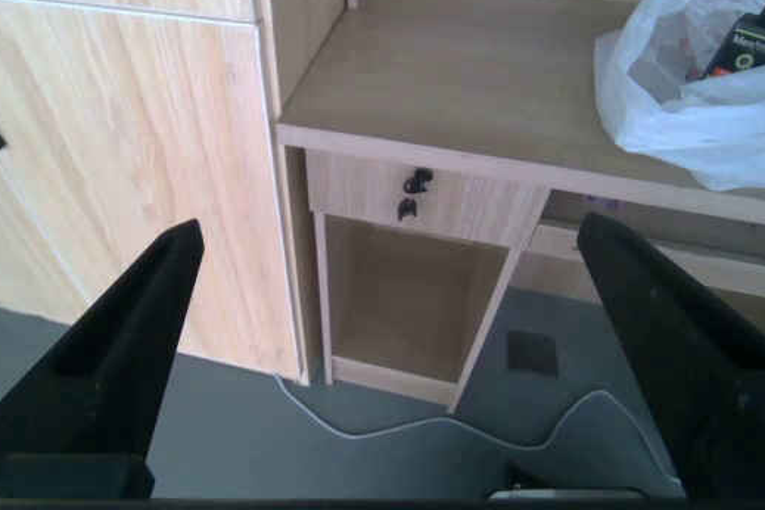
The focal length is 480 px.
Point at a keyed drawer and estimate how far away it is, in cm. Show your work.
Location: (472, 208)
Edge pixels: (308, 181), (536, 218)
Size in pixels = √((536 - 308)² + (218 - 181)²) = 231 px
Physical size ≈ 28.1 cm
Depth = focal length × physical size / size in pixels = 480 × 28.1 / 231 = 58.4 cm
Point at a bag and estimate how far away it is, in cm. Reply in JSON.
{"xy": [718, 126], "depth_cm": 44.0}
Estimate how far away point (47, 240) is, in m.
0.870
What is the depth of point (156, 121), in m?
0.585
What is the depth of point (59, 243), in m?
0.863
